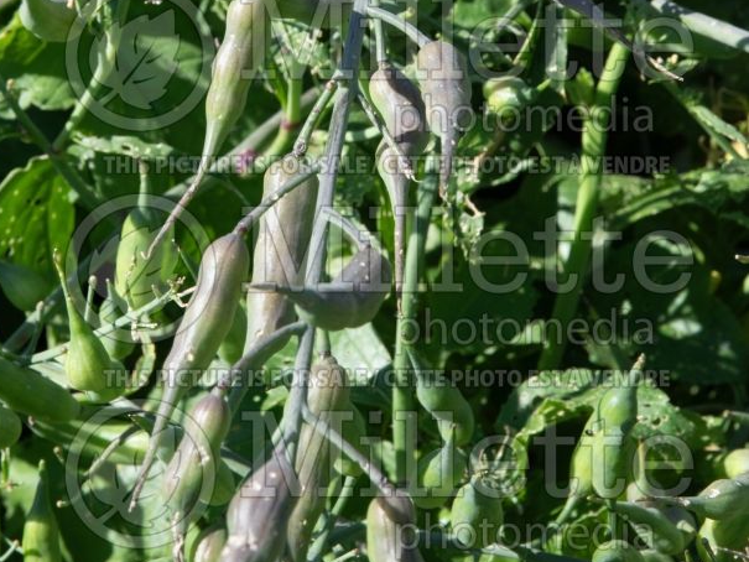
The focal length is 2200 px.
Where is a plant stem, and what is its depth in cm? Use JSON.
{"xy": [584, 198], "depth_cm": 54.2}
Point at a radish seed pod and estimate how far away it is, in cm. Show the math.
Location: (279, 250)
Edges: (249, 349), (296, 161)
Span in pixels = sqrt((296 - 249)^2 + (349 - 161)^2) = 194 px
Physical span: about 4.0 cm
Depth = focal length * physical span / span in pixels = 2200 * 4.0 / 194 = 45.4 cm
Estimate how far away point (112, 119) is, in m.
0.58
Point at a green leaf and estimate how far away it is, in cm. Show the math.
Location: (29, 214)
Edges: (16, 261), (46, 156)
Span in pixels = sqrt((46 - 16)^2 + (261 - 156)^2) = 109 px
Physical span: about 2.9 cm
Depth = focal length * physical span / span in pixels = 2200 * 2.9 / 109 = 58.5 cm
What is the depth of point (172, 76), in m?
0.59
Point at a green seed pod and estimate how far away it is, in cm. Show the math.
Location: (201, 329)
Edges: (134, 495), (238, 235)
Span in pixels = sqrt((238 - 134)^2 + (495 - 235)^2) = 280 px
Physical span: about 5.5 cm
Depth = focal length * physical span / span in pixels = 2200 * 5.5 / 280 = 43.2 cm
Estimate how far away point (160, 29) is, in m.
0.60
